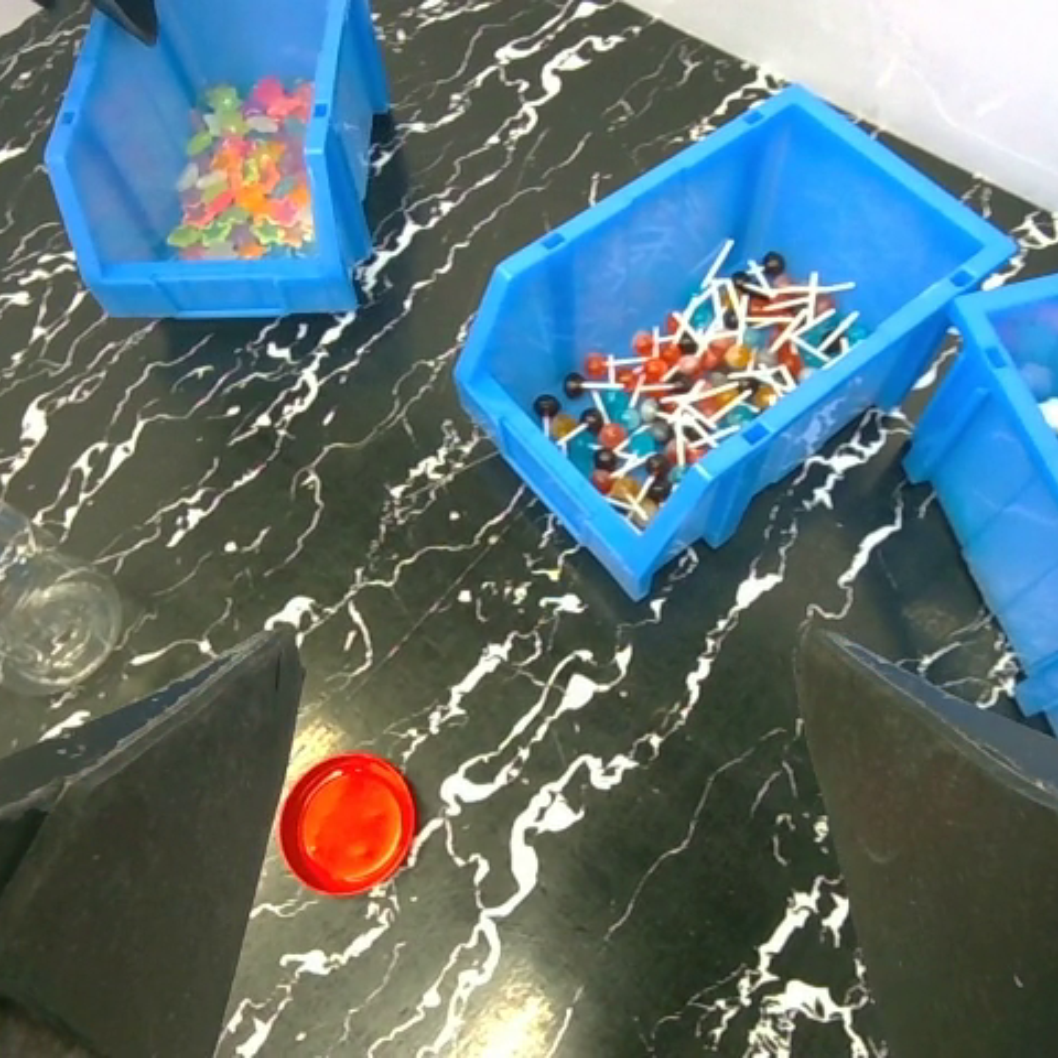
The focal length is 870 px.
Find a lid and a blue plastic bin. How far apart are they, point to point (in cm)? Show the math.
Lid: pixel (351, 814), depth ≈ 41.7 cm
Blue plastic bin: pixel (115, 155), depth ≈ 50.9 cm
Offset in the image plane ≈ 39.7 cm
Depth offset = 50.9 - 41.7 = 9.2 cm
Total distance = √(offset in the image plane² + depth offset²) = √(39.7² + 9.2²) = 40.8 cm
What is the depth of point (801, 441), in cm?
44.8
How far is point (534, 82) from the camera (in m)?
0.630
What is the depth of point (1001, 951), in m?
0.081
